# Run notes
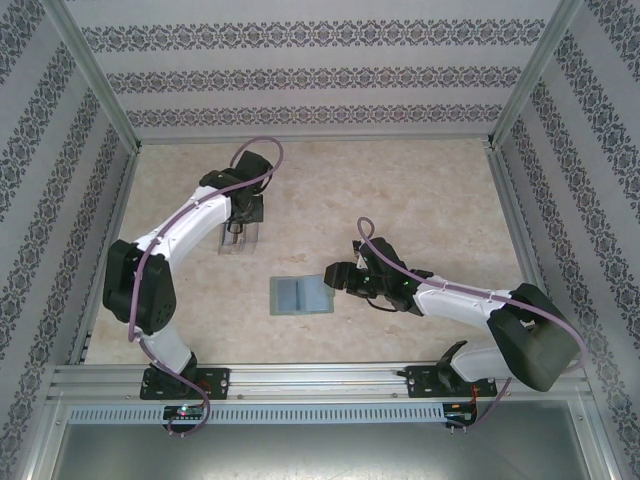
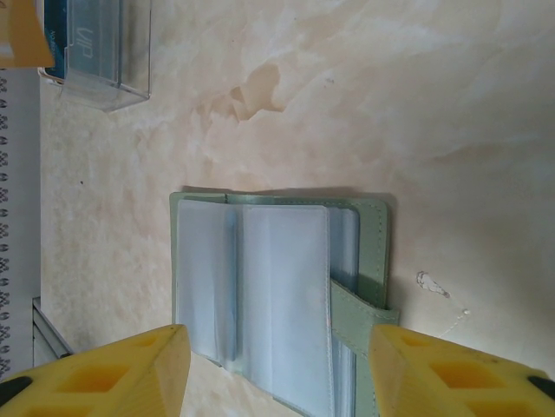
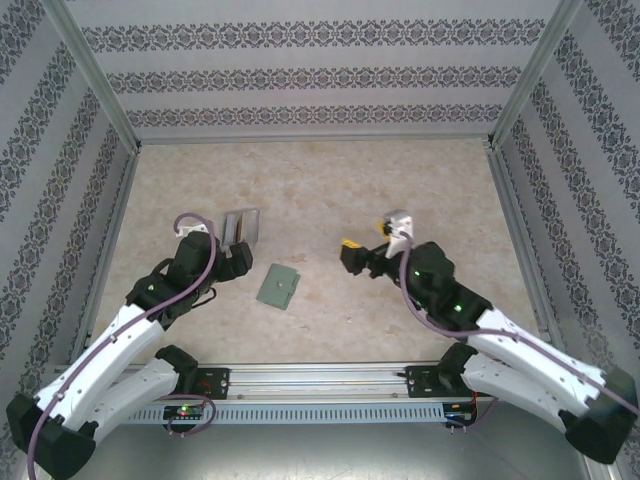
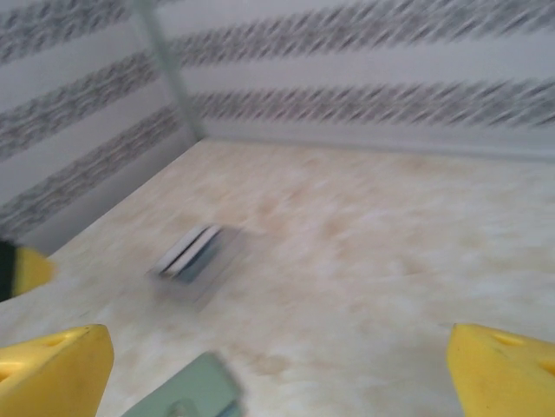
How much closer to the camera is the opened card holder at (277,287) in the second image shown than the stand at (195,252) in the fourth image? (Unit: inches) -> 12 inches
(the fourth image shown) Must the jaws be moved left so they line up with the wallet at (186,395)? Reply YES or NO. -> YES
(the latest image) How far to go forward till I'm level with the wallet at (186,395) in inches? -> 6 inches
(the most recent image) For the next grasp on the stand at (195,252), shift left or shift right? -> left
